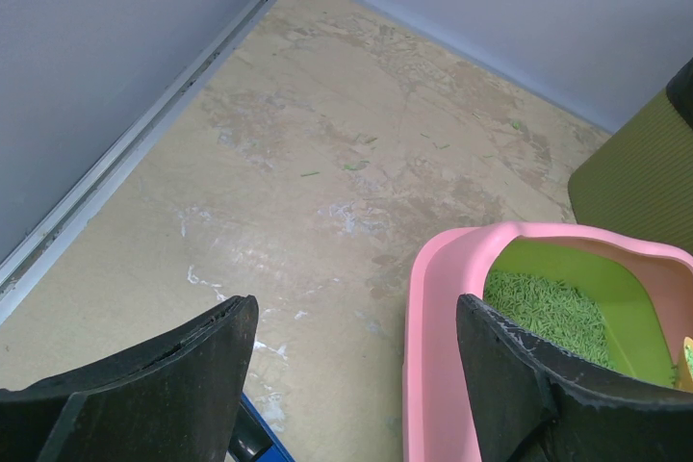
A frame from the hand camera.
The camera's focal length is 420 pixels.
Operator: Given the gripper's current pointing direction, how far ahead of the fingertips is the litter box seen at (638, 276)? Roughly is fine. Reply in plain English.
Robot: 16 cm ahead.
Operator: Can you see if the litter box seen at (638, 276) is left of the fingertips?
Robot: no
